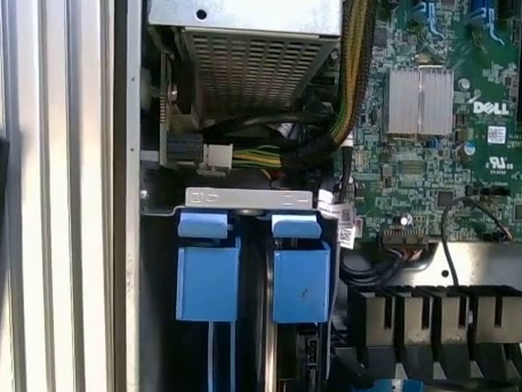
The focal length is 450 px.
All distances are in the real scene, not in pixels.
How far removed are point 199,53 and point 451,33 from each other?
0.670ft

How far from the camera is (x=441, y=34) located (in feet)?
0.970

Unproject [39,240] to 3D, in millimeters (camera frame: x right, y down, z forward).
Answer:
(-147, 30, 302)

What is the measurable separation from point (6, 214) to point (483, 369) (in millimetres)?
304

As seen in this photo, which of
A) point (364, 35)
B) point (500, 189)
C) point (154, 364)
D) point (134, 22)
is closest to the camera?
point (134, 22)

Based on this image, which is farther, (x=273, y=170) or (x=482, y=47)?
(x=482, y=47)

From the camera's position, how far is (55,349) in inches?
12.02

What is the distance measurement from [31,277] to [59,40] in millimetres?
157

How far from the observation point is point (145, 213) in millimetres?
152

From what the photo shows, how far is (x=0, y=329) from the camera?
11.82 inches

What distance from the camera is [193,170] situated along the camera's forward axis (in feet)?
0.674

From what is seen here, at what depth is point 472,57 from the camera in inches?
11.80

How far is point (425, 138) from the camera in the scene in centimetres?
29.7

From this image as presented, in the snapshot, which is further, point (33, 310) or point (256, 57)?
point (33, 310)

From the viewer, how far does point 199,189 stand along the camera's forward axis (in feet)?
0.508

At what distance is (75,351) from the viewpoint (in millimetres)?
306

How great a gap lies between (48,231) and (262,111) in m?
0.162

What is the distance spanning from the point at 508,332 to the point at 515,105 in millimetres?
160

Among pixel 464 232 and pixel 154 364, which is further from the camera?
pixel 464 232

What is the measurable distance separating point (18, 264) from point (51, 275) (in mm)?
22

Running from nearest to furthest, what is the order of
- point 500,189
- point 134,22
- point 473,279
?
1. point 134,22
2. point 500,189
3. point 473,279

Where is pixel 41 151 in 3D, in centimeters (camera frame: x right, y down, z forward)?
(-14.4, -2.9, 30.2)

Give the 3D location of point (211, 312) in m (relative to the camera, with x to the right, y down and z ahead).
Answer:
(-0.017, 0.040, 0.155)
